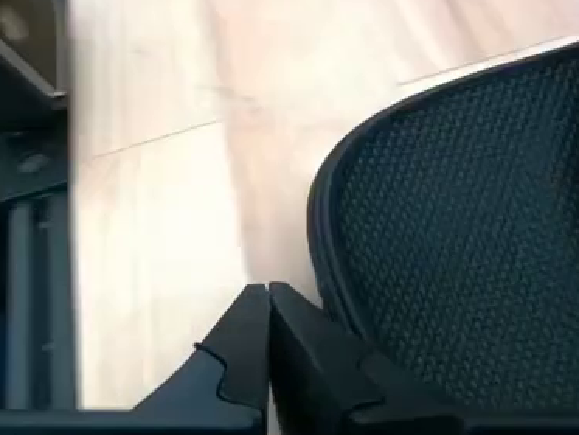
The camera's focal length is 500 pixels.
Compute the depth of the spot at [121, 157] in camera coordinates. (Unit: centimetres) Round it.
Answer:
13 cm.
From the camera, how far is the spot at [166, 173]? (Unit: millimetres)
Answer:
131 mm.
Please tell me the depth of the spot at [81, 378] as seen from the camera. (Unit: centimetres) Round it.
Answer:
11 cm.
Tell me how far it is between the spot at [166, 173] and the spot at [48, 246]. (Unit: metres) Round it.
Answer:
0.04 m.
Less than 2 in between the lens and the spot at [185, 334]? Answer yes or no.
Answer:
No.
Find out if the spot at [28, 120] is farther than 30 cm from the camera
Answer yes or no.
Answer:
No.
